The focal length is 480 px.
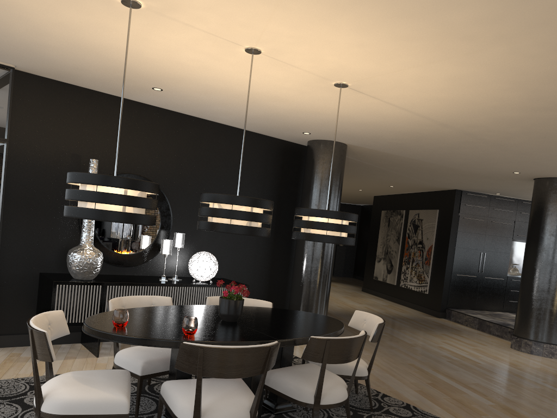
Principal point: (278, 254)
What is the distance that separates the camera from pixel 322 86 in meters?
4.11

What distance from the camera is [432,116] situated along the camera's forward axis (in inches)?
183

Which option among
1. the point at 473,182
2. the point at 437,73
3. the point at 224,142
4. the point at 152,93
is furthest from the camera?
the point at 473,182

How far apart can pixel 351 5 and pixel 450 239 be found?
8.21 m

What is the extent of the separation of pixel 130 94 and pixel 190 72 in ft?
4.26

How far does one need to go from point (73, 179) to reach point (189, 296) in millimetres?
2805

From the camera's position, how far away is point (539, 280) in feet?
24.3

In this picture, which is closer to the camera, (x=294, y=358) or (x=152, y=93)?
(x=152, y=93)

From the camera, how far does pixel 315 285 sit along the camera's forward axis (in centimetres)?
649

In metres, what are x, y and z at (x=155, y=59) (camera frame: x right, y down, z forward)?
(-0.99, -1.58, 3.88)

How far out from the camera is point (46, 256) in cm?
499

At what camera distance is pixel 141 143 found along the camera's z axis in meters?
5.47

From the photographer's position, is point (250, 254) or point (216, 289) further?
point (250, 254)

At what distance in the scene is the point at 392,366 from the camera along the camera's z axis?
5799 mm

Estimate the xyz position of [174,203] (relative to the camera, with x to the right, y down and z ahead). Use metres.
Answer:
(-1.25, -0.63, 5.81)

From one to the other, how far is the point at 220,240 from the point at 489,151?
140 inches

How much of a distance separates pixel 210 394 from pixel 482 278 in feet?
29.1

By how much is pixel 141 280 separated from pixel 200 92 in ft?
6.84

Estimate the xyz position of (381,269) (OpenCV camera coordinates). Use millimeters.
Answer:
(2723, 374, 12754)

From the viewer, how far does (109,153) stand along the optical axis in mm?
5263

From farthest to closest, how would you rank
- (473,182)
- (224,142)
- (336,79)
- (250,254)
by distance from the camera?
1. (473,182)
2. (250,254)
3. (224,142)
4. (336,79)

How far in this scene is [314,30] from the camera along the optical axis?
2.99 m

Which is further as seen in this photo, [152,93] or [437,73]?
[152,93]
